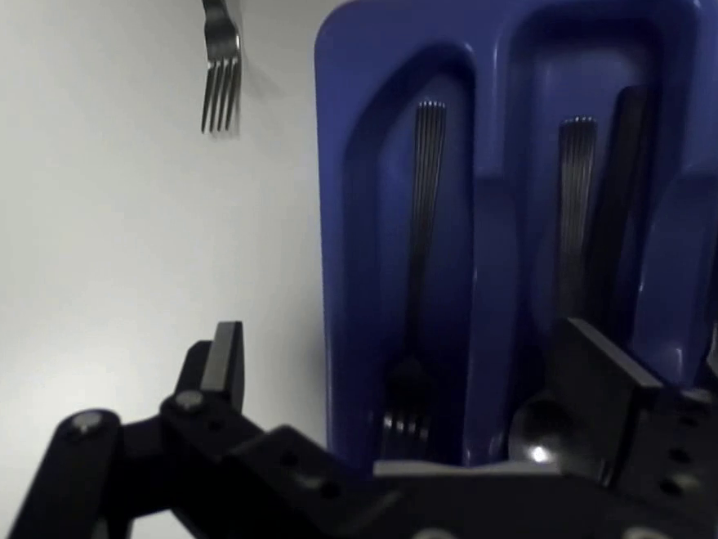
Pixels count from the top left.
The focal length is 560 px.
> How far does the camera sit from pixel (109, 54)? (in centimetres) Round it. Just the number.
33
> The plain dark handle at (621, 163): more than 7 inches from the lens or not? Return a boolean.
true
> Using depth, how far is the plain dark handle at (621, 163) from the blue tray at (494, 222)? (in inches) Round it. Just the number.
2
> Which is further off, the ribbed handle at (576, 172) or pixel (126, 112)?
pixel (126, 112)
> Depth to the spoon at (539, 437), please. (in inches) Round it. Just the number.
11
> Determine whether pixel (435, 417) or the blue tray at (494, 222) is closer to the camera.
blue tray at (494, 222)
